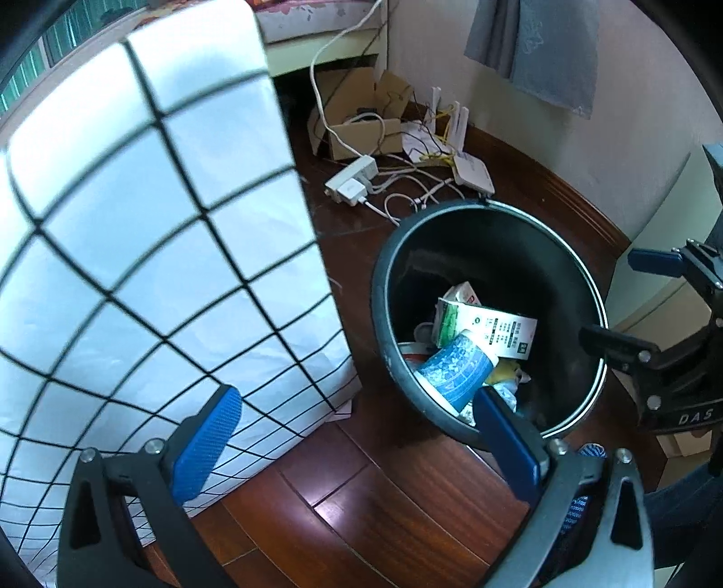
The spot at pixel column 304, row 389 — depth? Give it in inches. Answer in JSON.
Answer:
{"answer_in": 8.1}
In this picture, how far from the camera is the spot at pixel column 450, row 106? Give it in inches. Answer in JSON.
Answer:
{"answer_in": 26.2}
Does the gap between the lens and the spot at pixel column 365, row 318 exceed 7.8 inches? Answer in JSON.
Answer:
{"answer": true}
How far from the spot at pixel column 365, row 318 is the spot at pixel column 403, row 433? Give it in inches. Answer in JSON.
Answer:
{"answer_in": 7.9}
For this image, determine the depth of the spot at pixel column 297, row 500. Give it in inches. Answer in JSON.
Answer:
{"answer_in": 13.3}
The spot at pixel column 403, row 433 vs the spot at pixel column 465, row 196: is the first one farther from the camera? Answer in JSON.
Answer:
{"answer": false}
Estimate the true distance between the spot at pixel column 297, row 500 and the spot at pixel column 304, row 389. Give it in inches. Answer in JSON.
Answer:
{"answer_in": 10.5}
